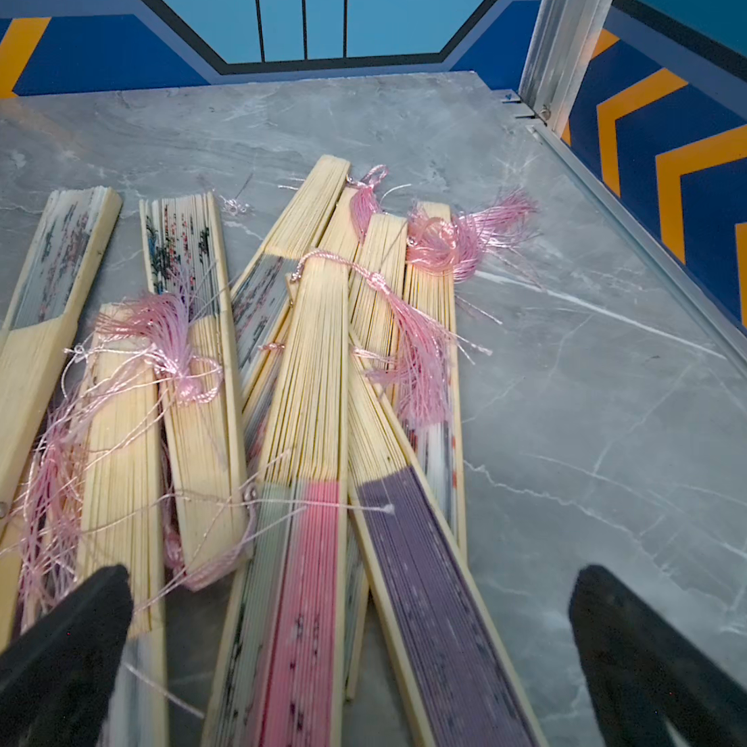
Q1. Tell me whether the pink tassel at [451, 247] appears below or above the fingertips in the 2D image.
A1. above

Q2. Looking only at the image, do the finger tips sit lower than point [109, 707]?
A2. no

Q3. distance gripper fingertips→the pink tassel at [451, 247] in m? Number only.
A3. 0.186

